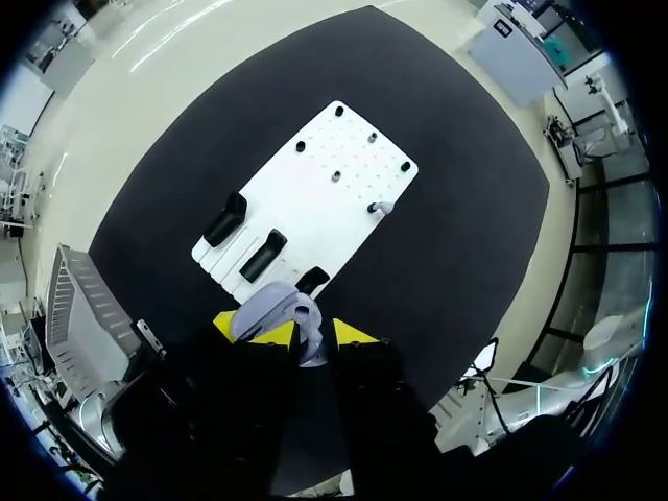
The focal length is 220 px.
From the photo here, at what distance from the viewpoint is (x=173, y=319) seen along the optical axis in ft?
0.81

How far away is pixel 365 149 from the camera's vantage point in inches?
10.96

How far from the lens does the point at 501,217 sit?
0.978 feet

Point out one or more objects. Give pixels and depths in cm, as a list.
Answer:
- earbud [311,342]: 11.0 cm
- open case [269,309]: 11.4 cm

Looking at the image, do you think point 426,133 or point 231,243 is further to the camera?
point 426,133

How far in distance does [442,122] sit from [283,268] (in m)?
0.35

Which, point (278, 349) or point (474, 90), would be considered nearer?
point (278, 349)

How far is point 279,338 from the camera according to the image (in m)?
0.09

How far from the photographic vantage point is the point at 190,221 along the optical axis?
25.6 cm

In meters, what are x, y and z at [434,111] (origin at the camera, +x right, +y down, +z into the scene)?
(0.196, -0.231, 0.296)

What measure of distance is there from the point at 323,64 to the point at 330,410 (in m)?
0.55

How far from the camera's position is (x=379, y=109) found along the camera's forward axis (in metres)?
0.29

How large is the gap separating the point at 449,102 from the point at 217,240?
1.471 feet

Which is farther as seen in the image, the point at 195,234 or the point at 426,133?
the point at 426,133

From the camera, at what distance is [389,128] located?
28.5cm

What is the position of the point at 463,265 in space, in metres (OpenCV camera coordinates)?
(0.216, 0.033, 0.286)

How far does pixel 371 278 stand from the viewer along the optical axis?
272 mm

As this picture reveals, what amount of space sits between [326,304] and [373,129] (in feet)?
0.81
